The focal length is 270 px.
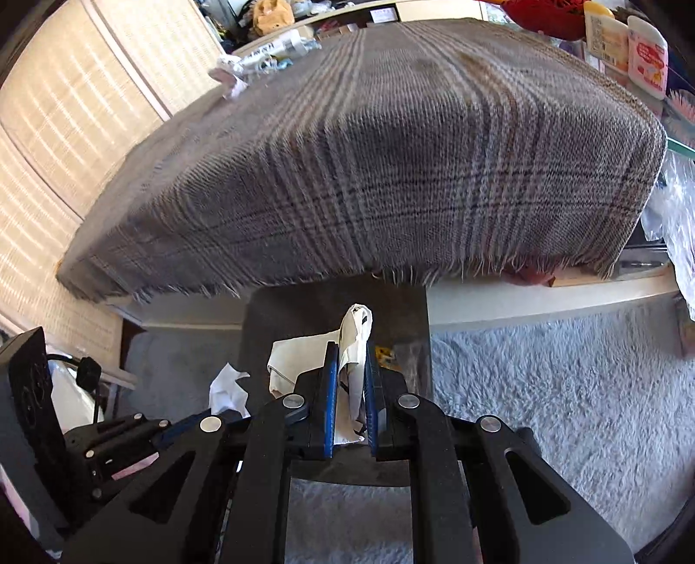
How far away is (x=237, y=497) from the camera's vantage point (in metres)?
0.041

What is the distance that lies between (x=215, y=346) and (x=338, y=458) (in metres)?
0.483

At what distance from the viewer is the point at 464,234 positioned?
0.181m

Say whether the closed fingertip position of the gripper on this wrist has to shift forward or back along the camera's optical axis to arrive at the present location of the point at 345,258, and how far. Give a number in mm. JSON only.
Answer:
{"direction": "forward", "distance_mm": 94}

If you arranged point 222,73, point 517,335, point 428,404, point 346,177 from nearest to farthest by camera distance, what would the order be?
point 428,404 → point 346,177 → point 222,73 → point 517,335

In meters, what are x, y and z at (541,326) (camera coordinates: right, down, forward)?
(0.335, 0.071, 0.370)

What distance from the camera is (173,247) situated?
0.222 metres

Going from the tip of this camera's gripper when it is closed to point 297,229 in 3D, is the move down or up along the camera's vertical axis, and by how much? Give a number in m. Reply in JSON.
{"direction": "up", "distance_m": 0.078}

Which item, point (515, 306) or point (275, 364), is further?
point (515, 306)

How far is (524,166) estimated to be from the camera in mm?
120

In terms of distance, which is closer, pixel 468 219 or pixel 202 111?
pixel 468 219

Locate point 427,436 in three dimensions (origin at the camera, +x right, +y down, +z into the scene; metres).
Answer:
(0.022, 0.041, 0.062)

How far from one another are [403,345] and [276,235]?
13.6cm

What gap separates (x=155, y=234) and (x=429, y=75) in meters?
0.262

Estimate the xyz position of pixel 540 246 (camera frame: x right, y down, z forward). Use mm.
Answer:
(159, -32, 176)

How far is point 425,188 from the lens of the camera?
14.9 centimetres

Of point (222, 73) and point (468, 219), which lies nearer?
point (468, 219)

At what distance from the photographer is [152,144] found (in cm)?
38.5

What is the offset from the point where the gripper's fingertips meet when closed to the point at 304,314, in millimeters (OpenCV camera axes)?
(-43, -7, 131)

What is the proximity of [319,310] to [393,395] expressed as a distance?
181mm

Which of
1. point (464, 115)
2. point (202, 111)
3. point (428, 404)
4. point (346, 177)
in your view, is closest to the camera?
point (428, 404)

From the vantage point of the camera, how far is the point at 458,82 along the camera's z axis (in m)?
0.112

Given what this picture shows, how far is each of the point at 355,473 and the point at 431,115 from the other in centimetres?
24.2

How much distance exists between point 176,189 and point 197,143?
72 millimetres

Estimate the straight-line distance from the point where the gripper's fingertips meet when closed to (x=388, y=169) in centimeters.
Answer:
10.6

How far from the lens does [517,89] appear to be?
0.095 meters

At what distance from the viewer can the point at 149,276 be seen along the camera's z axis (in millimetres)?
278
